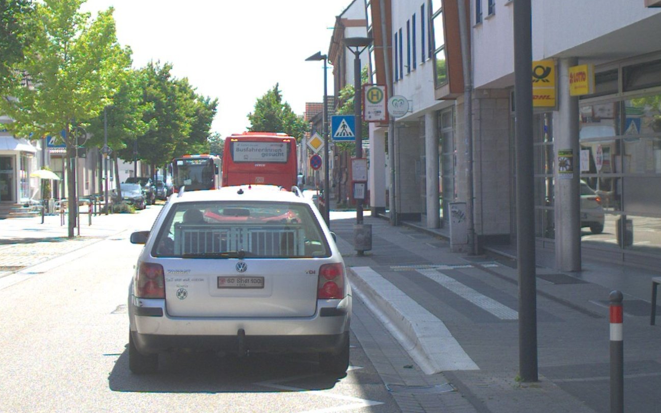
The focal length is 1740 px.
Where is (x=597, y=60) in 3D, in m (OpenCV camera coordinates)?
(3.84, -2.09, 25.24)

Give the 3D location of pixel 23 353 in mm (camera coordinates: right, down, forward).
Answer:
(-2771, 1322, 15638)

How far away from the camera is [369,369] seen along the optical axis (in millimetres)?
14332

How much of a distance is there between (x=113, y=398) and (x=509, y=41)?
64.0 ft

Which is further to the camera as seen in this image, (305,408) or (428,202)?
(428,202)

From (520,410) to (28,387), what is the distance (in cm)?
369

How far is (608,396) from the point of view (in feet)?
40.0

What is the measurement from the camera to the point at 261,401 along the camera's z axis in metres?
12.1

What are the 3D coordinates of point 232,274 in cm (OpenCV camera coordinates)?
(-71, 49, 1258)

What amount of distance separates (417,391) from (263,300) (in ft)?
4.61

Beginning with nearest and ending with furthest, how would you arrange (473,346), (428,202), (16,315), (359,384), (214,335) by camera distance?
(214,335) < (359,384) < (473,346) < (16,315) < (428,202)

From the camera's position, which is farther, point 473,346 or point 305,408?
point 473,346

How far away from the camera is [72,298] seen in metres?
23.1

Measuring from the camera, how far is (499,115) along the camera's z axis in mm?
33411

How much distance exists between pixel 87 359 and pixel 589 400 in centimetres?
486

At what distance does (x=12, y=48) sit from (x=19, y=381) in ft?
66.7

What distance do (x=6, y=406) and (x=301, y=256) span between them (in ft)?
8.32

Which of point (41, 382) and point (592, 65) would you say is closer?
point (41, 382)

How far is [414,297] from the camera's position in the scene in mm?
20687

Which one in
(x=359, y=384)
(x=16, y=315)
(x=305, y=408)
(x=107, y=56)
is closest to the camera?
(x=305, y=408)

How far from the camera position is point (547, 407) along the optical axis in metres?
11.8

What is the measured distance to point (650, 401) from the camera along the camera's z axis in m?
11.9

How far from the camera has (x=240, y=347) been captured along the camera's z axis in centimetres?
1254
